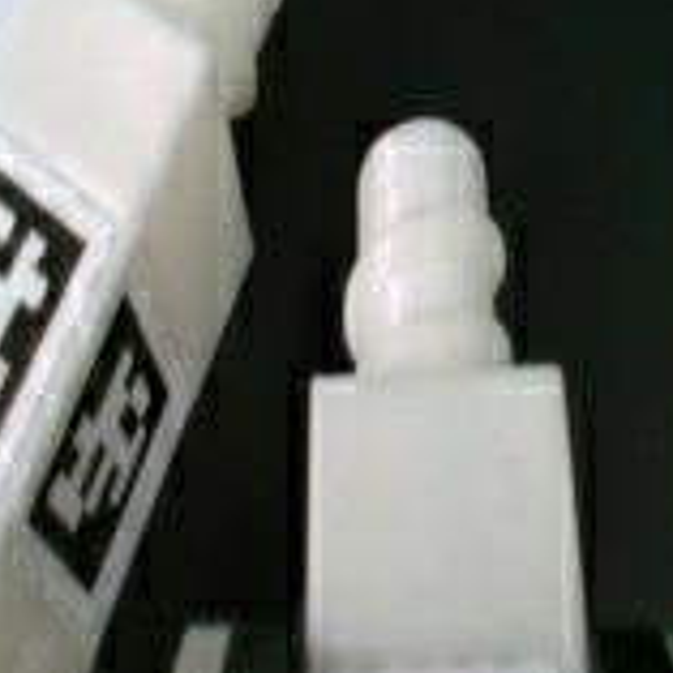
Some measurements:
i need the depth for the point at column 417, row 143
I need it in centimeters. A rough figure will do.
Close to 9 cm.
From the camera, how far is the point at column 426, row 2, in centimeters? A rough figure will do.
It's about 14 cm away.
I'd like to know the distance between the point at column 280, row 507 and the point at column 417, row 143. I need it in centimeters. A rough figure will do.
4 cm or so.
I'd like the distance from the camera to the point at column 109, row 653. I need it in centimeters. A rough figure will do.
I'd say 11 cm.
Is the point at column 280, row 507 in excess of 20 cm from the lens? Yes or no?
No.
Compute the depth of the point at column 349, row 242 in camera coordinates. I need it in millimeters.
Close to 123 mm.
